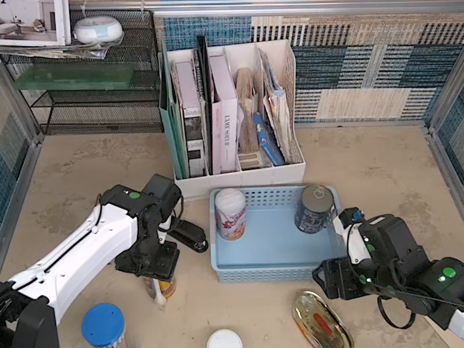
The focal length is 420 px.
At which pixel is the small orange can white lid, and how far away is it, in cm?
(224, 347), 77.8 cm
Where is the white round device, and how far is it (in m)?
(95, 28), 0.869 m
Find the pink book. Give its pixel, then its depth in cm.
(224, 153), 104.7 cm
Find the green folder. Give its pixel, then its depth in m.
(169, 114), 0.843 m
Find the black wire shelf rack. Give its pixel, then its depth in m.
(107, 82), 0.957 m
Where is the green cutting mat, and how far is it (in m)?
(101, 77), 1.031 m
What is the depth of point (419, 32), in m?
1.046
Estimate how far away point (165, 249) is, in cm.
76.9
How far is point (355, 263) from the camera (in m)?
0.706
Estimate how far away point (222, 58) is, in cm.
101.4
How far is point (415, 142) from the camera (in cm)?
121.6
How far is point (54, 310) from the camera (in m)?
0.440
